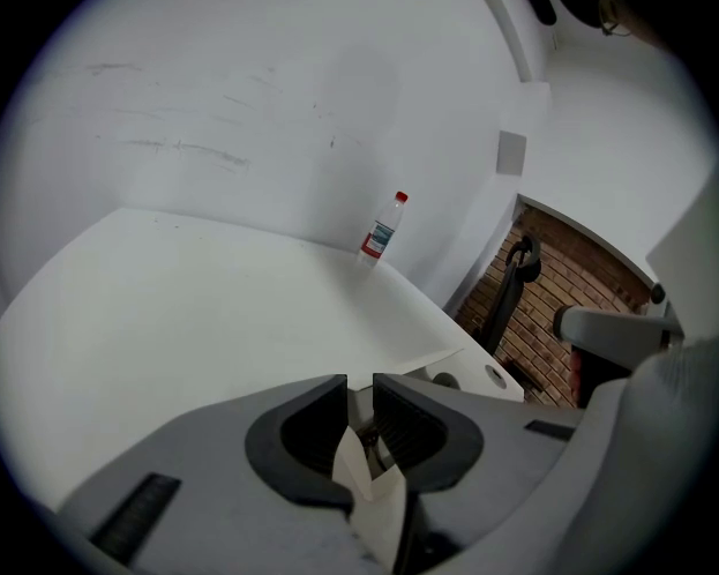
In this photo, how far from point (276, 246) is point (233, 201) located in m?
0.149

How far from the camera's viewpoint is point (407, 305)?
1.356ft

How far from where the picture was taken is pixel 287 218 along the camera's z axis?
40.7cm

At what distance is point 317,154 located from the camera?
0.348 meters

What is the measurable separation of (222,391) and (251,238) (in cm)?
31.6

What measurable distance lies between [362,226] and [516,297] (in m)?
0.703

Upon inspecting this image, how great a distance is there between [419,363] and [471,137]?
0.881m

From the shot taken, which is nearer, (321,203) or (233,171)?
(233,171)

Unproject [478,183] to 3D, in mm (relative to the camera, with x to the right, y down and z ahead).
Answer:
(610, -535, 709)

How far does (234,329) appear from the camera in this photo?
0.508 feet

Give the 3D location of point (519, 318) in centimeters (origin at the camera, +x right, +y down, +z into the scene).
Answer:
(91.7, 17.9, 78.3)

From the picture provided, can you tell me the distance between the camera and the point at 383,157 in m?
0.430

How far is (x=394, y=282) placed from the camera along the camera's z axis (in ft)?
1.689

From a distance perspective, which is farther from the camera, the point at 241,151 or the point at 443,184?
the point at 443,184

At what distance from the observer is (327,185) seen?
1.336 ft

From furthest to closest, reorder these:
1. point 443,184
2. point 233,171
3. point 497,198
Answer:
1. point 497,198
2. point 443,184
3. point 233,171

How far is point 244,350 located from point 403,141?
618mm

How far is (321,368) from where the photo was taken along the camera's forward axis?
0.169m

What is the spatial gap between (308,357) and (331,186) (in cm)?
41.7

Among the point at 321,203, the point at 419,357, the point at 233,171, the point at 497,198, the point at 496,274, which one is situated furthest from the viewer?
the point at 496,274

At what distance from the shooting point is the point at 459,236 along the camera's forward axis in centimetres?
88.7

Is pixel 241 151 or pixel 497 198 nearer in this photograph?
pixel 241 151

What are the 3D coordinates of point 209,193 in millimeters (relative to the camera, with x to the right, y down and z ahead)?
(-323, -201, 277)
